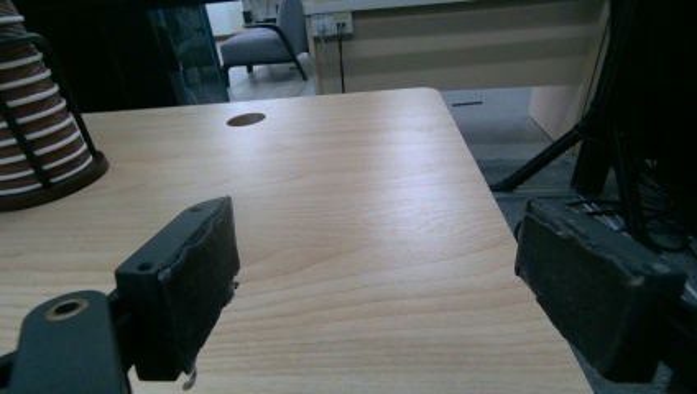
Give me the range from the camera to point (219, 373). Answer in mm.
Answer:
Approx. 156 mm.
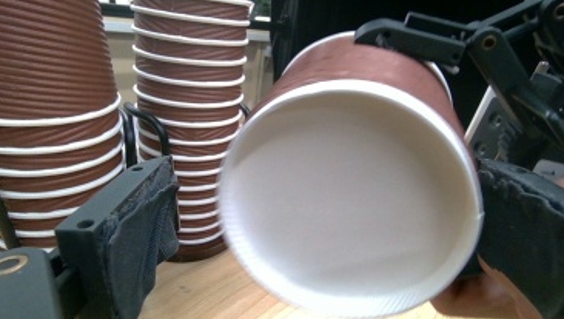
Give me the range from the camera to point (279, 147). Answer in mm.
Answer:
Approx. 71 mm.
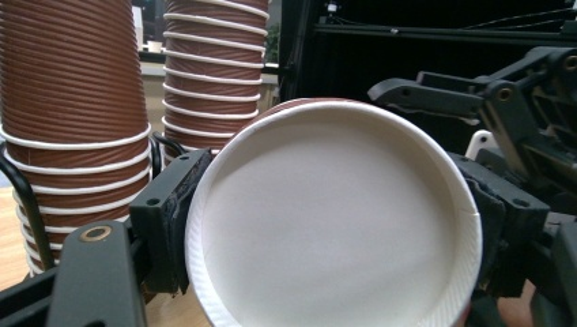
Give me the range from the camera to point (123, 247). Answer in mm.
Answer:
Approx. 67 mm.
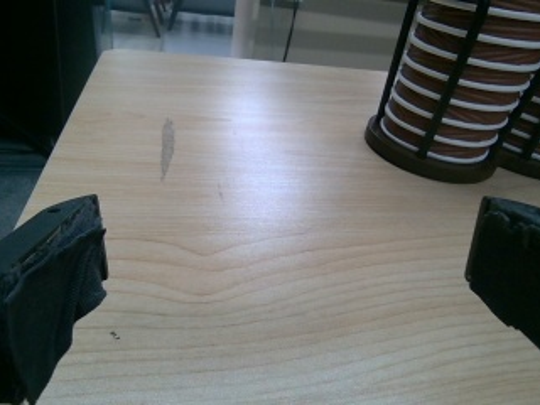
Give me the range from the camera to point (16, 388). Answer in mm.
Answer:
Approx. 57 mm.
